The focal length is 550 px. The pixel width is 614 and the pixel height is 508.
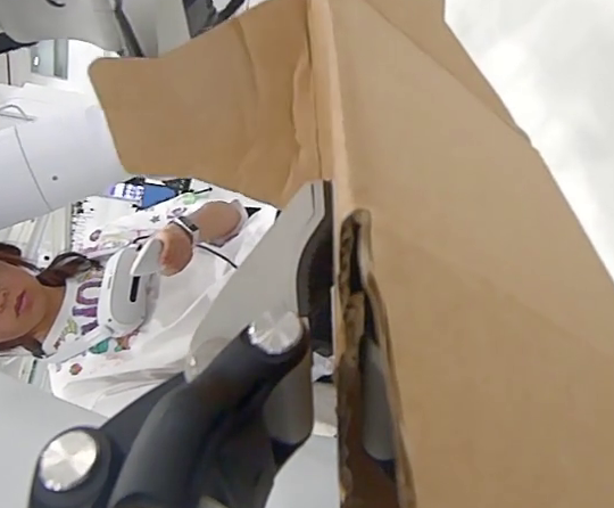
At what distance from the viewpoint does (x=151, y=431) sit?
0.074 m

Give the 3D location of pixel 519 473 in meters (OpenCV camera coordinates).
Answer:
(0.025, 0.026, 0.065)

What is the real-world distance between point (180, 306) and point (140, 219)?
0.208 meters

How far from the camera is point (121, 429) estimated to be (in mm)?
80

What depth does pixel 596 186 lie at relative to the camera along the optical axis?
0.985 ft

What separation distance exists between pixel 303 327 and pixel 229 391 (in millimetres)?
15

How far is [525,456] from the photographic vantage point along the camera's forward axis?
6.6 centimetres

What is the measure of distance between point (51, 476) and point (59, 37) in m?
0.191

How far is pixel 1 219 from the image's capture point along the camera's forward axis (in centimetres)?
54.2

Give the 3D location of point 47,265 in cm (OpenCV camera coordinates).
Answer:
(-48.1, 1.7, 105.4)

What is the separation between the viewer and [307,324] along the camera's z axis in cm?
9.1

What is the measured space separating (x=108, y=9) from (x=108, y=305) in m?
0.819

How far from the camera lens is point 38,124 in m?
0.516

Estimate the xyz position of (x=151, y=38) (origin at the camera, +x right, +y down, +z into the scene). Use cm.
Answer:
(-5.5, -7.5, 18.5)

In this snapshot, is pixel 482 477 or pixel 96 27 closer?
pixel 482 477

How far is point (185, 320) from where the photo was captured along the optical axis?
96.6 centimetres

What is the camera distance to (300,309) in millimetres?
94

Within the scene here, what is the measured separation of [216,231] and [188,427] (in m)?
0.958

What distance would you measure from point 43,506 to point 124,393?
936 millimetres
